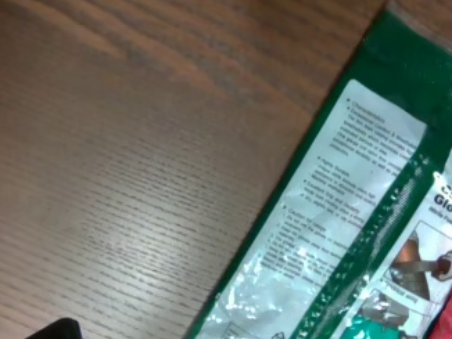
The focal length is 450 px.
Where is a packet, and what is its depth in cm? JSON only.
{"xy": [424, 145], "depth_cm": 25.0}
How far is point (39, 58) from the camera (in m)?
0.244
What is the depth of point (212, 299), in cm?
27.6
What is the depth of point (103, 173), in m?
0.259
